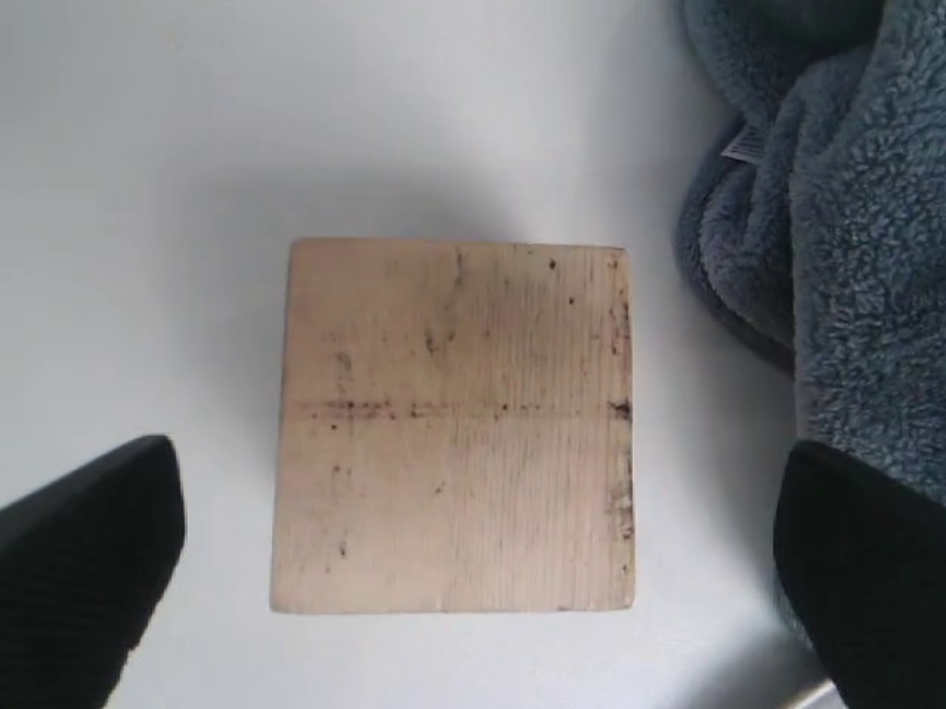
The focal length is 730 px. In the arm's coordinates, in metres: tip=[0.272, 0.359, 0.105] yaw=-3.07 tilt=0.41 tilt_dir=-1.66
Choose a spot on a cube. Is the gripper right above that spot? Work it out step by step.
Cube: pixel (454, 426)
Going straight down, the gripper lands at: (463, 490)
Gap right in the picture ≈ -0.003 m
Gap up in the picture ≈ 0.013 m
Picture right, in the arm's axes = (cos(yaw), sin(yaw)) = (cos(-3.07), sin(-3.07)) = (-0.997, -0.072)
Picture up, in the arm's axes = (-sin(yaw), cos(yaw)) = (0.072, -0.997)
Move = gap right · picture right + gap up · picture up = -0.003 · (-0.997, -0.072) + 0.013 · (0.072, -0.997) = (0.004, -0.013) m
New position = tip + move = (0.272, 0.359) + (0.004, -0.013) = (0.276, 0.346) m
Distance to move = √(0.004² + (-0.013)²) = 0.014 m
Lined up (within 0.02 m)? 0.014 < 0.02, so yes
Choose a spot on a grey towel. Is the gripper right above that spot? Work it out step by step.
Grey towel: pixel (846, 265)
Going straight down, the gripper lands at: (463, 490)
Gap right in the picture ≈ 0.089 m
Gap up in the picture ≈ 0.052 m
Picture right, in the arm's axes = (cos(yaw), sin(yaw)) = (cos(-3.07), sin(-3.07)) = (-0.997, -0.072)
Picture up, in the arm's axes = (-sin(yaw), cos(yaw)) = (0.072, -0.997)
Move = gap right · picture right + gap up · picture up = 0.089 · (-0.997, -0.072) + 0.052 · (0.072, -0.997) = (-0.085, -0.058) m
New position = tip + move = (0.272, 0.359) + (-0.085, -0.058) = (0.187, 0.301) m
Distance to move = √((-0.085)² + (-0.058)²) = 0.103 m
Lined up (within 0.02 m)? 0.103 ≥ 0.02, so no
